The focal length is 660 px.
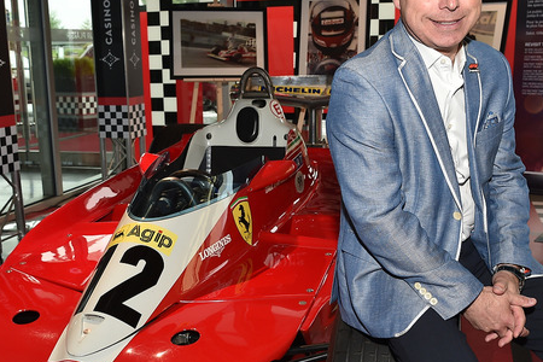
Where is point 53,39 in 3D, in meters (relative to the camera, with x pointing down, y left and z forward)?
(-1.40, 2.15, 6.49)

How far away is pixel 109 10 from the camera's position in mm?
5942

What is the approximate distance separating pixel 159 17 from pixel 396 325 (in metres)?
5.89

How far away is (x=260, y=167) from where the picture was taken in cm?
256

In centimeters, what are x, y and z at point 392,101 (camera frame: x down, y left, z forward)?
(-18, -28, 156)

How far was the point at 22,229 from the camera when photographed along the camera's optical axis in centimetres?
446

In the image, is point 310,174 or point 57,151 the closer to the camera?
point 310,174

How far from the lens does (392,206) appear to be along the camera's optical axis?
1524 mm

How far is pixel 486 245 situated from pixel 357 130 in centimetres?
52

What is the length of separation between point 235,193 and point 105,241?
630 mm

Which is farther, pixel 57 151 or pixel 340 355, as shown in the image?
pixel 57 151

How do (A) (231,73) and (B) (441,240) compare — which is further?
(A) (231,73)

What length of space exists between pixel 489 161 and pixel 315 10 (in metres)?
4.18

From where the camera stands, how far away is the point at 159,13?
22.4ft

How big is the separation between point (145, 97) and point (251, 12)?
1.99 meters

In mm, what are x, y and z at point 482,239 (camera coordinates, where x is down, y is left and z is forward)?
(157, -562, 1765)

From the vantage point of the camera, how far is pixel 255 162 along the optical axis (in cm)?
252

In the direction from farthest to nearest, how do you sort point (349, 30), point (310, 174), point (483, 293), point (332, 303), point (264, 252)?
point (349, 30) > point (310, 174) > point (264, 252) > point (332, 303) > point (483, 293)

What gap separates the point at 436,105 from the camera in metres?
1.60

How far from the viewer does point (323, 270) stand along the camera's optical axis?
2451 millimetres

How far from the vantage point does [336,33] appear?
561 centimetres

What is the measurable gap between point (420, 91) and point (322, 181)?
1.84 meters

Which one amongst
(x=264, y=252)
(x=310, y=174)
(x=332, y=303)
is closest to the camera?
(x=332, y=303)
